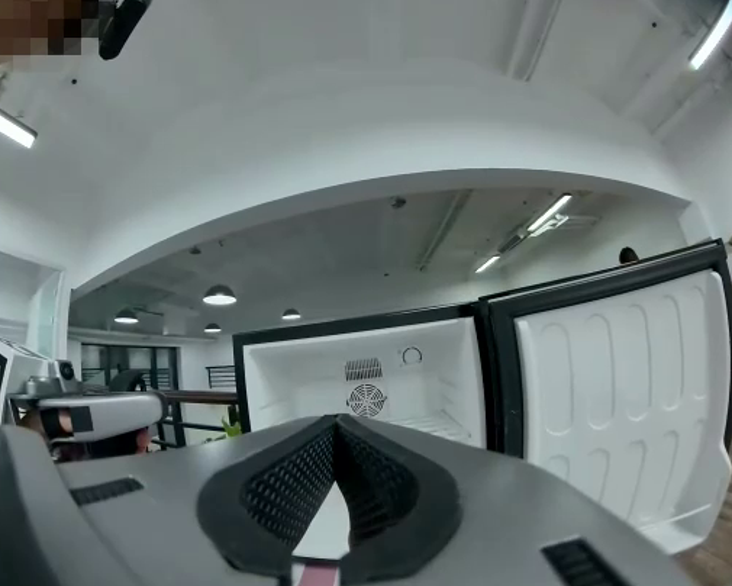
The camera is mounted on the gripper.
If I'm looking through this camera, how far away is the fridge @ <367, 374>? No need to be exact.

About 50 cm from the camera.

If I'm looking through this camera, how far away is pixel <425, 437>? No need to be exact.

About 8 cm from the camera.

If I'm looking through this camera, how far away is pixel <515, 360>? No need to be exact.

About 25 cm from the camera.

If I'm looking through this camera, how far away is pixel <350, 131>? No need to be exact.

About 135 cm from the camera.

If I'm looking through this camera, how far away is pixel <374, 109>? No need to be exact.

About 140 cm from the camera.

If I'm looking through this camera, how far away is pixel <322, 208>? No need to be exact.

About 140 cm from the camera.

